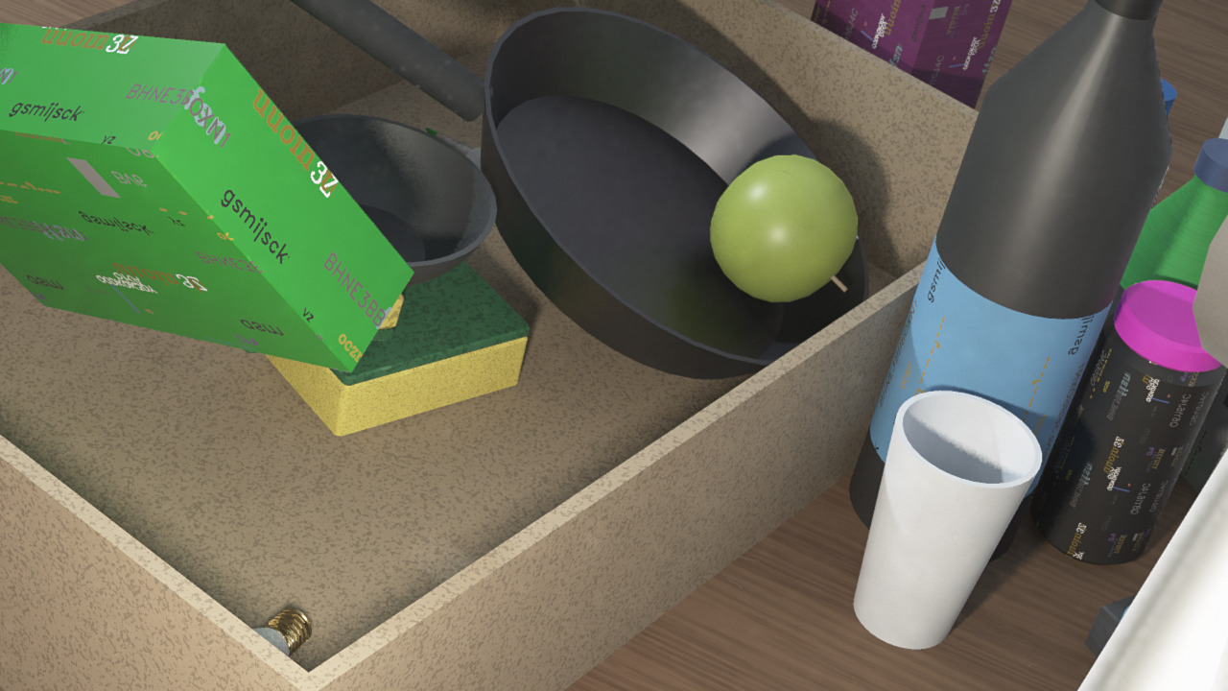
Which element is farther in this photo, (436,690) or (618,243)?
(618,243)

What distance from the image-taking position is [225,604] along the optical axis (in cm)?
100.0

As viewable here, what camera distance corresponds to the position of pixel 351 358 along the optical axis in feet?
3.105

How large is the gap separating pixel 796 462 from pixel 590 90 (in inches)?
10.59

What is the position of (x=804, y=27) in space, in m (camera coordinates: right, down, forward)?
(0.109, -0.182, 1.299)

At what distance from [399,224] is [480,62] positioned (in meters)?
0.324

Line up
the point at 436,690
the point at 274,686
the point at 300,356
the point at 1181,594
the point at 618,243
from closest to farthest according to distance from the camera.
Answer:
the point at 1181,594 < the point at 274,686 < the point at 436,690 < the point at 300,356 < the point at 618,243

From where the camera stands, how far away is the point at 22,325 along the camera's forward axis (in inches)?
44.30

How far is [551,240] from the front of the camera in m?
1.089

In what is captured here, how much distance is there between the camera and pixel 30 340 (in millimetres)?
1118

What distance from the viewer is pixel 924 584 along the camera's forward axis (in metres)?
1.045

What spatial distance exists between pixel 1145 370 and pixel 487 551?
1.059ft

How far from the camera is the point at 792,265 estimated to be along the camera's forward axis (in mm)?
1174

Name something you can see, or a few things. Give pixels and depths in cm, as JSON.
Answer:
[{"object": "jar", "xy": [1127, 428], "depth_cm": 109.8}, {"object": "box", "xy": [180, 200], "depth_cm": 87.7}]

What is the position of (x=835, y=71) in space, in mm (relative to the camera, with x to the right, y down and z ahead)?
(126, -156, 1297)

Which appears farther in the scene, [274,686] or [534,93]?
[534,93]

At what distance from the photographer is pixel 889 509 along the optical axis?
40.83 inches

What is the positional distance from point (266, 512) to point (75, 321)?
0.163 metres
